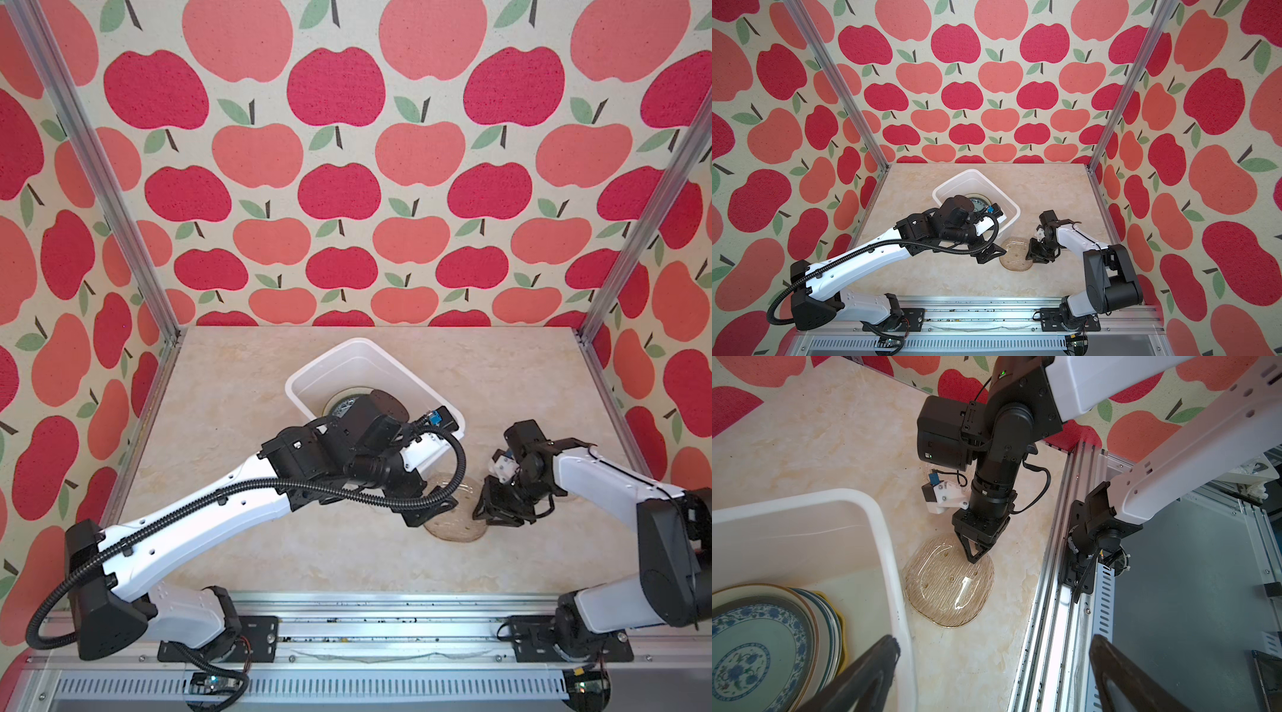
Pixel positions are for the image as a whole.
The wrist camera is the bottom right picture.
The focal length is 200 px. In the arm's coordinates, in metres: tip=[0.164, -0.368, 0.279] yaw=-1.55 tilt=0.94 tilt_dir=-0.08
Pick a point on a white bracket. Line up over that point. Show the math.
White bracket: at (945, 498)
Spot straight below the gripper: (969, 640)
Offset right in the picture ≈ -0.047 m
Offset up in the picture ≈ 0.184 m
Picture right, in the arm's axes = (cos(yaw), sin(yaw)) = (cos(-1.55), sin(-1.55)) = (0.021, -1.000)
Picture up, in the arm's axes = (-sin(yaw), cos(yaw)) = (1.000, 0.021)
Move = offset right × picture right + offset up × picture up = -0.047 × (0.021, -1.000) + 0.184 × (1.000, 0.021) = (0.183, 0.051) m
New position = tip + move = (0.164, -0.368) + (0.183, 0.051) = (0.347, -0.317) m
Length of the move = √(0.183² + 0.051²) = 0.190 m
Lined up already (within 0.02 m)? 0.190 ≥ 0.02, so no
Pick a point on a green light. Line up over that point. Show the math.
Green light: at (1003, 372)
Spot straight below the gripper: (969, 640)
Offset right in the picture ≈ 0.013 m
Offset up in the picture ≈ 0.209 m
Picture right, in the arm's axes = (cos(yaw), sin(yaw)) = (cos(-1.55), sin(-1.55)) = (0.021, -1.000)
Picture up, in the arm's axes = (-sin(yaw), cos(yaw)) = (1.000, 0.021)
Move = offset right × picture right + offset up × picture up = 0.013 × (0.021, -1.000) + 0.209 × (1.000, 0.021) = (0.209, -0.009) m
New position = tip + move = (0.164, -0.368) + (0.209, -0.009) = (0.373, -0.377) m
Length of the move = √(0.209² + (-0.009)²) = 0.209 m
Lined up already (within 0.02 m)? 0.209 ≥ 0.02, so no
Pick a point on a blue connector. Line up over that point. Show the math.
Blue connector: at (934, 478)
Spot straight below the gripper: (969, 640)
Offset right in the picture ≈ -0.064 m
Offset up in the picture ≈ 0.201 m
Picture right, in the arm's axes = (cos(yaw), sin(yaw)) = (cos(-1.55), sin(-1.55)) = (0.021, -1.000)
Picture up, in the arm's axes = (-sin(yaw), cos(yaw)) = (1.000, 0.021)
Move = offset right × picture right + offset up × picture up = -0.064 × (0.021, -1.000) + 0.201 × (1.000, 0.021) = (0.200, 0.068) m
New position = tip + move = (0.164, -0.368) + (0.200, 0.068) = (0.364, -0.300) m
Length of the move = √(0.200² + 0.068²) = 0.211 m
Lined up already (within 0.02 m)? 0.211 ≥ 0.02, so no
